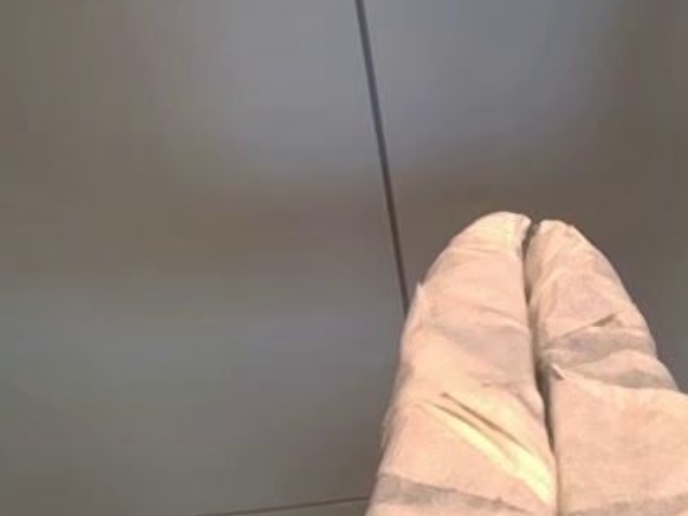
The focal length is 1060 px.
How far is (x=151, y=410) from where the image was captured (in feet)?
2.89

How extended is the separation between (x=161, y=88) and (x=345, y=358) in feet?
0.96

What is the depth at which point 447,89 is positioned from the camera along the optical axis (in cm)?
67.5

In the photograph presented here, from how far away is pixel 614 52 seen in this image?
0.66 meters

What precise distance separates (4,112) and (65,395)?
11.01 inches

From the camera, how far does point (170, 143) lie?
2.256 feet

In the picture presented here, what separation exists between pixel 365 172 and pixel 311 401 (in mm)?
254

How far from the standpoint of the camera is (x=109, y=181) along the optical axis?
2.313 feet

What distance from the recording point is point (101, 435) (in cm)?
90.0

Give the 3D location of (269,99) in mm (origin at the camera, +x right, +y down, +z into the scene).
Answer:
(-47, -98, 671)

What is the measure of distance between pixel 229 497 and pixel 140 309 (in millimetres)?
269

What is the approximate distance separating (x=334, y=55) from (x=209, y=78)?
7.6cm

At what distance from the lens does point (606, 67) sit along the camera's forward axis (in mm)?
670

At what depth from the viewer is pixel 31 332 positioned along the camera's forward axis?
80.0 cm

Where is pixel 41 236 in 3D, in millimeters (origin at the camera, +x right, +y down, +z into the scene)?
(-203, -14, 735)

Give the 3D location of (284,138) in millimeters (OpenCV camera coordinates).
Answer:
(-39, -77, 693)

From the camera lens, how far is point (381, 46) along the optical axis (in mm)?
649
